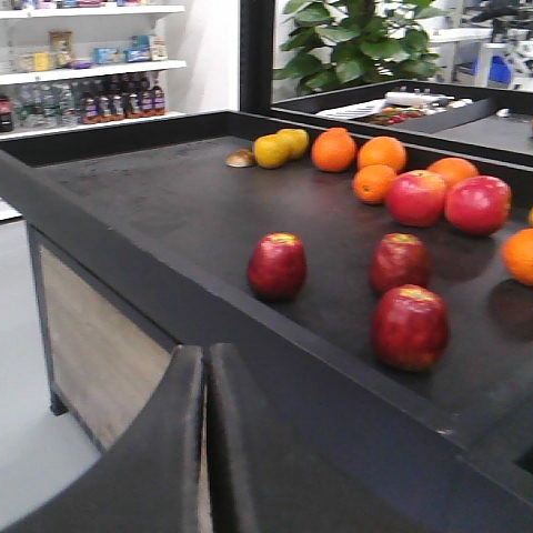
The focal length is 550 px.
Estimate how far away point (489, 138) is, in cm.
147.0
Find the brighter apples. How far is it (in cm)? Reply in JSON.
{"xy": [475, 207], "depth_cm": 83.7}
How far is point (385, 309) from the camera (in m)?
0.548
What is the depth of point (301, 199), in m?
1.072
